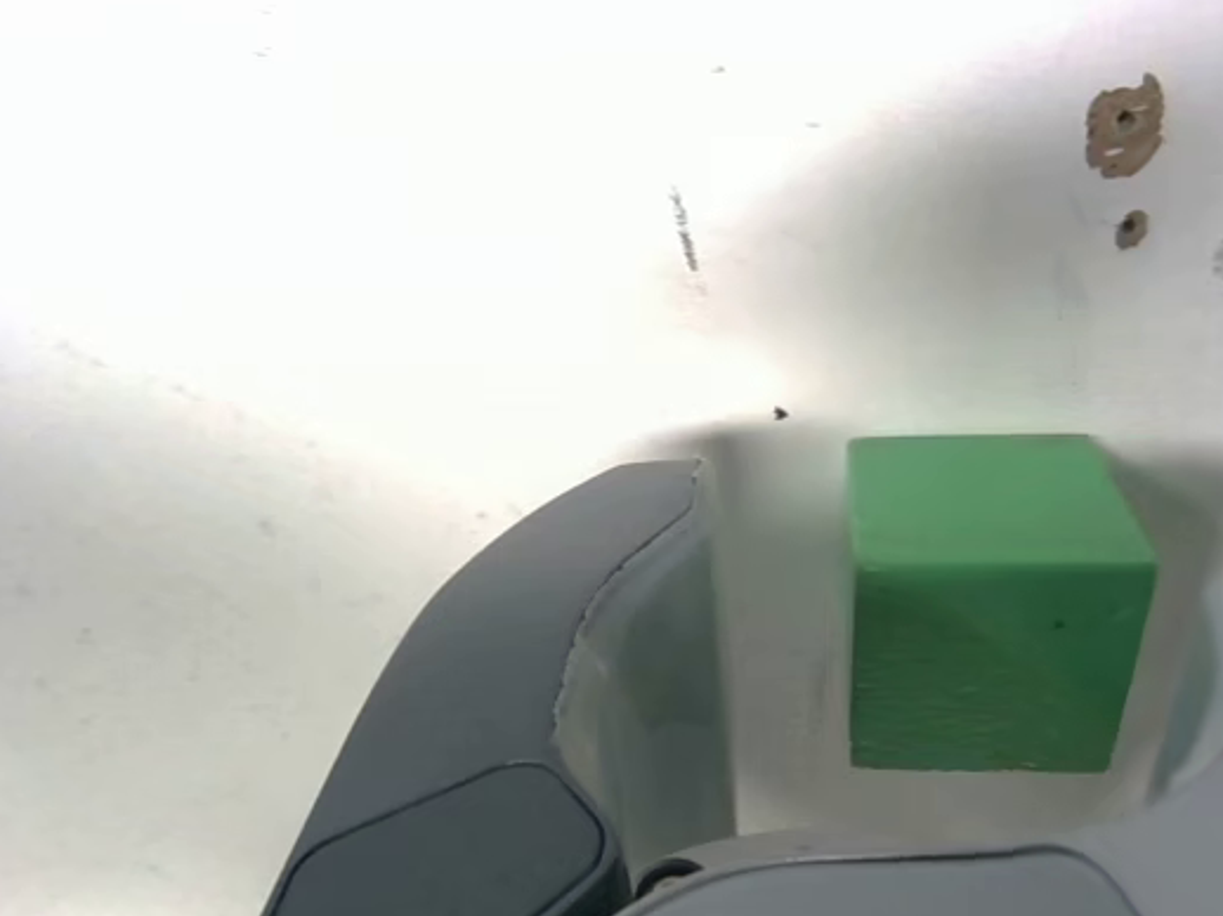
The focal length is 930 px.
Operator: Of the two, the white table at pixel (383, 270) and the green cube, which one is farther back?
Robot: white table
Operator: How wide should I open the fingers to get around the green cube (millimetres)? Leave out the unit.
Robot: 38
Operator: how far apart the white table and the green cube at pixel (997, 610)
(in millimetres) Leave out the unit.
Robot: 110
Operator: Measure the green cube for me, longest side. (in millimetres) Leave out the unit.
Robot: 54
